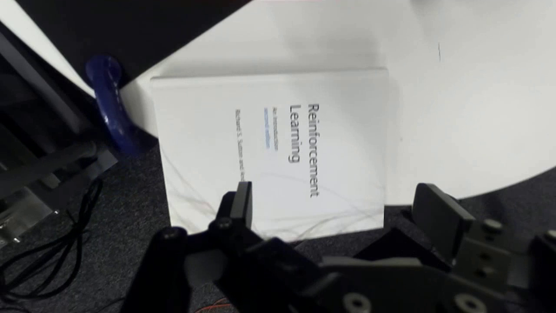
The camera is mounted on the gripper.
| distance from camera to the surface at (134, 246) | 107.9cm |
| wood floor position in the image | wood floor not found |
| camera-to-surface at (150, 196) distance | 104.8cm |
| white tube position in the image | white tube not found |
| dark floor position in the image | (117, 225) |
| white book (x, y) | (274, 139) |
